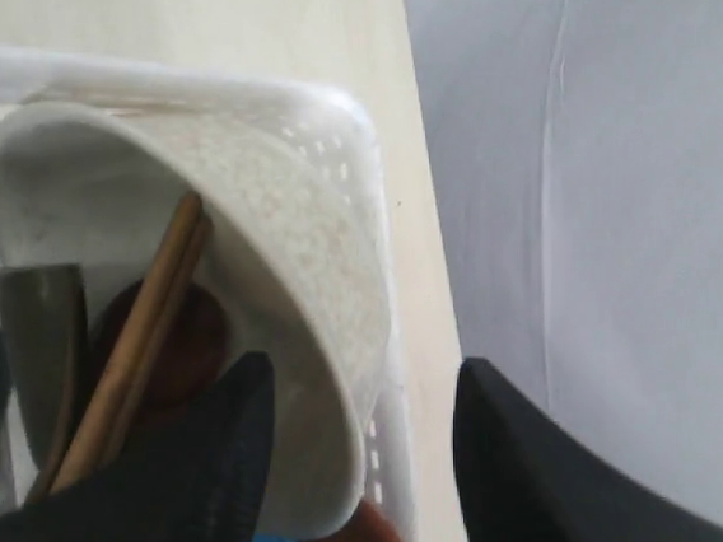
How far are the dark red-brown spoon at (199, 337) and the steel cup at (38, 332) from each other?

Approximately 5.6 centimetres.

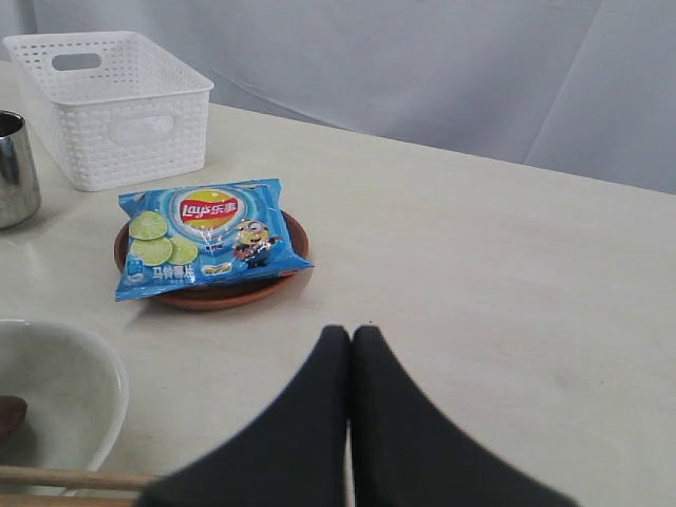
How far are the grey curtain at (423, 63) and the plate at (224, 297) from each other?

Approximately 62.4 centimetres.

